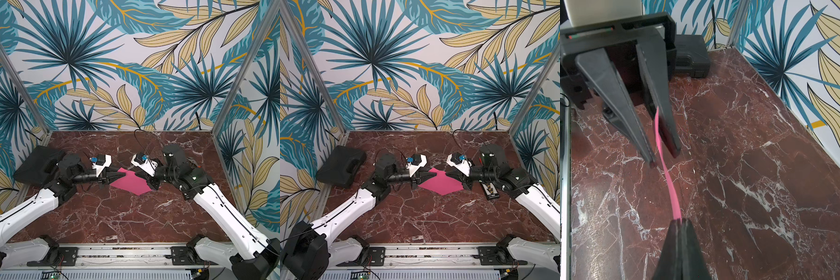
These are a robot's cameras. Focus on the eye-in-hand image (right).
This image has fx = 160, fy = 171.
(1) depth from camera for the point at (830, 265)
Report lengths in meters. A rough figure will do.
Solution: ~0.38 meters
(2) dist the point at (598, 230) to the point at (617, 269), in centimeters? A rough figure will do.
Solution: ~8 centimeters
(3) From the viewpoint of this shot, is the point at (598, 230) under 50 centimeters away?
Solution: Yes
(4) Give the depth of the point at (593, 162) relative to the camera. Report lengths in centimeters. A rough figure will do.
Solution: ~38 centimeters
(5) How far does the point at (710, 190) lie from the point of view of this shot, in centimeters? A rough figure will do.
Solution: ~41 centimeters
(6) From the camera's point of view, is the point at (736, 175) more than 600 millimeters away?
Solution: No
